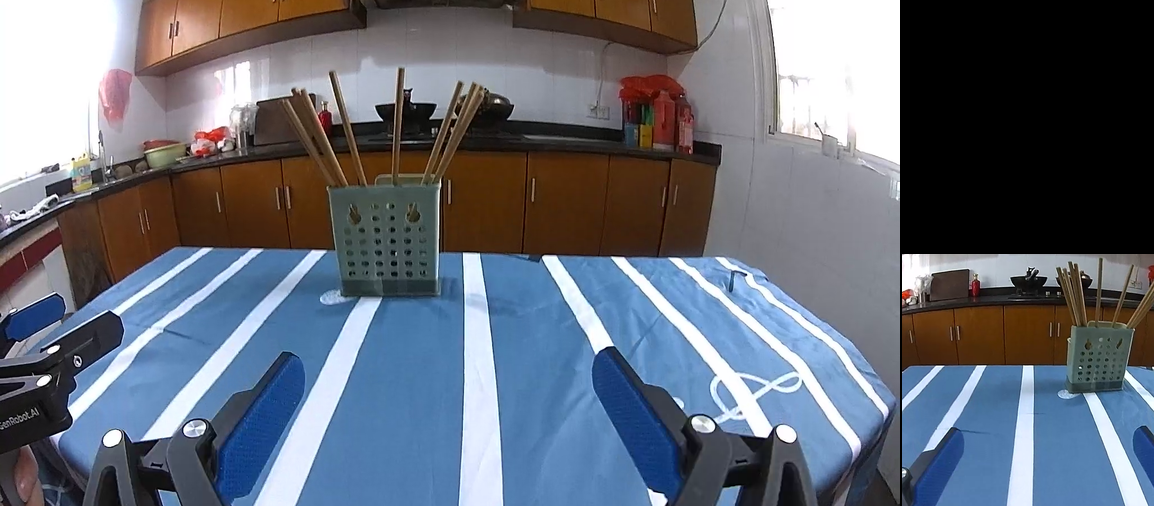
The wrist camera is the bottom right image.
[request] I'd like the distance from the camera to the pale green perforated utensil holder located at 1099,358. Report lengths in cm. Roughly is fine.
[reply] 40 centimeters.
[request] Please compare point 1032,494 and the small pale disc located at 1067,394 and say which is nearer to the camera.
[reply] Point 1032,494.
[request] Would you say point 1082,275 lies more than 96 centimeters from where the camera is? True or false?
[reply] True
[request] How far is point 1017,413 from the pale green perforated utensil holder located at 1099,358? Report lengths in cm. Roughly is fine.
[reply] Roughly 20 centimeters.
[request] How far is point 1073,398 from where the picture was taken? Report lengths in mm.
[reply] Around 406 millimeters.
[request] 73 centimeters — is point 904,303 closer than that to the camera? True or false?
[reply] False
